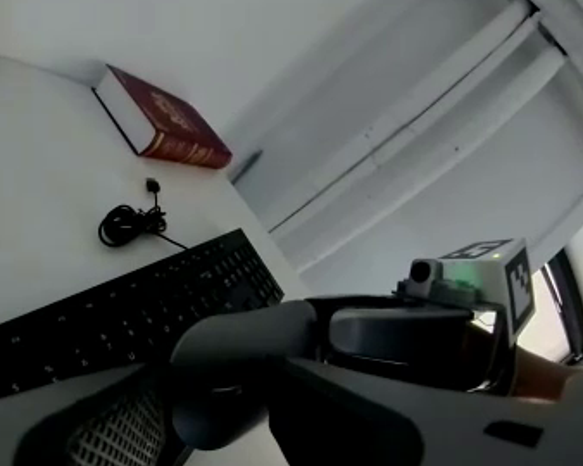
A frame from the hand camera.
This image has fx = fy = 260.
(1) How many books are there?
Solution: Just one.
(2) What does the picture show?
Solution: A tilted view past a dark gripper shows a white desk with a thick red book, a coiled black cable and a black keyboard on it.
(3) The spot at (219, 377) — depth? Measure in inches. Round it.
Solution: 4 in
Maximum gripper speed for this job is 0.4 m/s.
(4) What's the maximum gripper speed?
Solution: The maximum gripper speed is 0.4 m/s.
